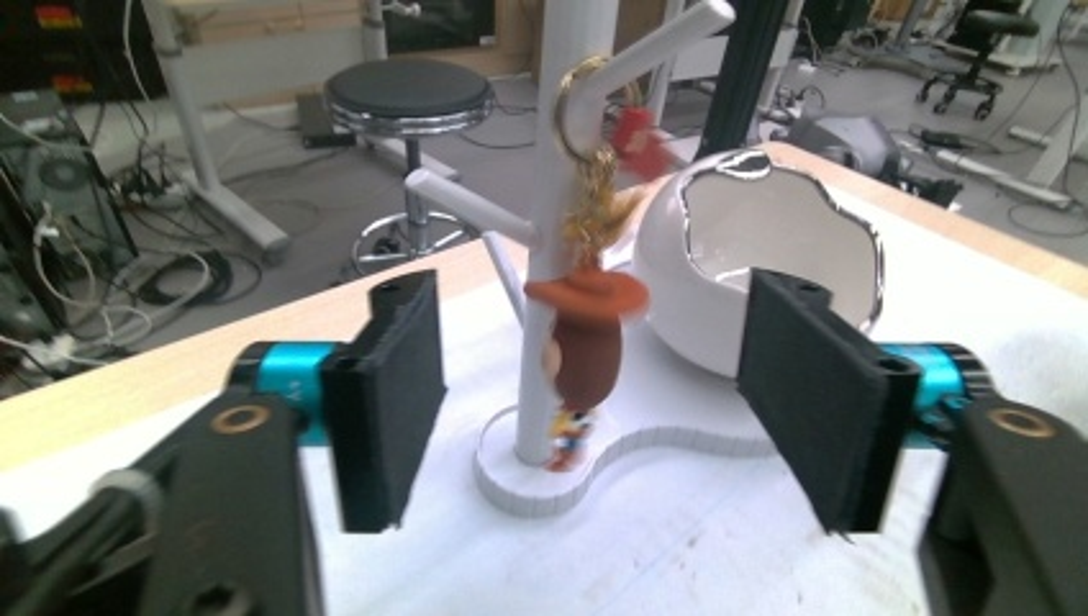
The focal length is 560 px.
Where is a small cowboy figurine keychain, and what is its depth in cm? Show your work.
Location: (594, 296)
Edges: (530, 295), (639, 284)
Span in the image = √((639 - 530)² + (295 - 284)²) = 110 px
Physical span ≈ 3.6 cm
Depth = focal length · physical span / span in the image = 560 · 3.6 / 110 = 18.3 cm
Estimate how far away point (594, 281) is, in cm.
17.6
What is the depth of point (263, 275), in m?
1.390
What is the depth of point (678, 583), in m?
0.240
